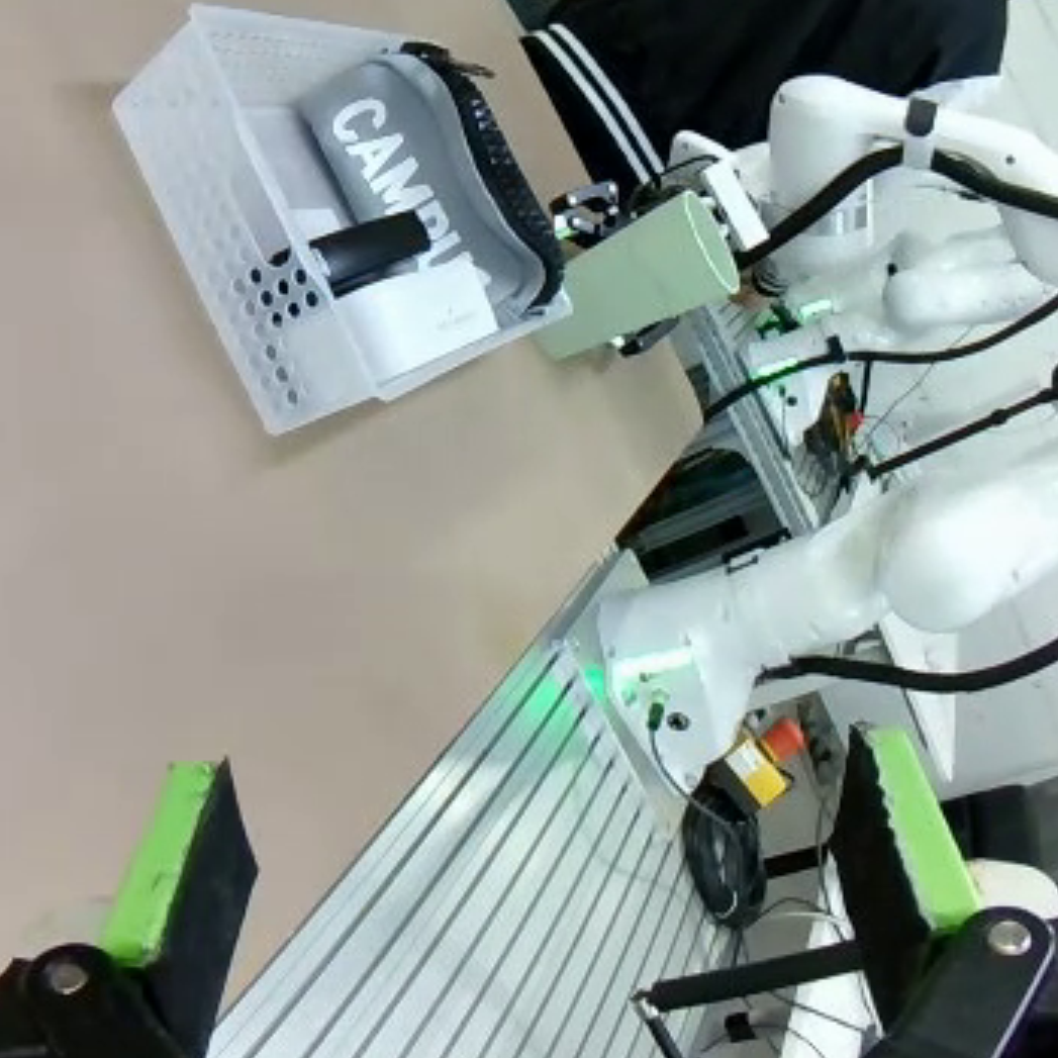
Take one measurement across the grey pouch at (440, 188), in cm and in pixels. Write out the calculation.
Physical size ~ 18.7 cm
Edge pixels: (375, 58), (508, 324)
Size in the image = sqrt((508 - 375)**2 + (324 - 58)**2) = 297 px
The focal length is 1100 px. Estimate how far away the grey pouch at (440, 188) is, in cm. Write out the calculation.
Distance from the camera = focal length * physical size / size in the image = 1100 * 18.7 / 297 = 69.3 cm
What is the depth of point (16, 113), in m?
0.473
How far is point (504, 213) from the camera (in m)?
0.672
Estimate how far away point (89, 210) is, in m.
0.494
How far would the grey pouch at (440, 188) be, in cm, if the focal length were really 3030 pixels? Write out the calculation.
Distance from the camera = focal length * physical size / size in the image = 3030 * 18.7 / 297 = 190.8 cm
